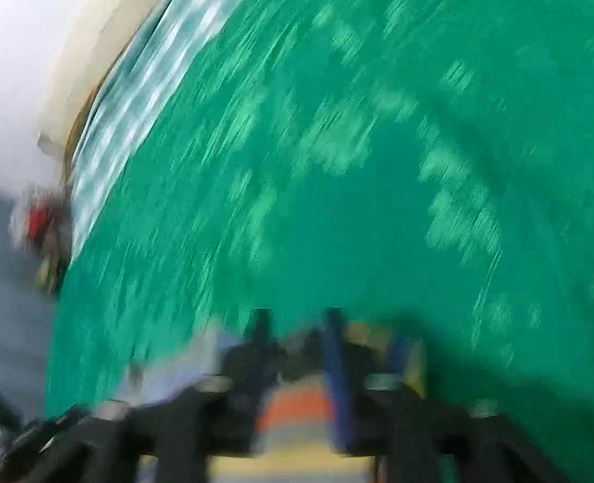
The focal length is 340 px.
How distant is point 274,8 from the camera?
417mm

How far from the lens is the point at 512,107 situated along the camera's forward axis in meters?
0.116

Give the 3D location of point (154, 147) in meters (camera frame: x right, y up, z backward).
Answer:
(-0.317, 0.206, -0.670)

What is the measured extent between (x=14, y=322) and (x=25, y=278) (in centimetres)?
33.5

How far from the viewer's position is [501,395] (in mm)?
95

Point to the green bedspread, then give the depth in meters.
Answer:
(451, 131), 0.141 meters

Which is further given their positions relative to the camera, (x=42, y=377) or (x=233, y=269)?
(x=42, y=377)

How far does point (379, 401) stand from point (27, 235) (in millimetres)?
2513

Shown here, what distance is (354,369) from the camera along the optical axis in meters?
0.090

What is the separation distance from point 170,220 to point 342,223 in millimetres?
289

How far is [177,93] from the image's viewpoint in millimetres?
717

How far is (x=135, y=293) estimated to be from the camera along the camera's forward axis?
1.394 ft

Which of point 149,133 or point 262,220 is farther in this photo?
point 149,133

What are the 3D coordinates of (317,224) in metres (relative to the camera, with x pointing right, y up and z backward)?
(0.013, 0.010, -0.202)

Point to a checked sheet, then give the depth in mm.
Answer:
[180,23], 904 mm

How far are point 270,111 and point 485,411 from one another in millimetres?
294

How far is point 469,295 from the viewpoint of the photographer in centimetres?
11.9

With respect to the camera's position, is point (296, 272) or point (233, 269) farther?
point (233, 269)

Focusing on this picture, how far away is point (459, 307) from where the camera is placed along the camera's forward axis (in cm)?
12.1
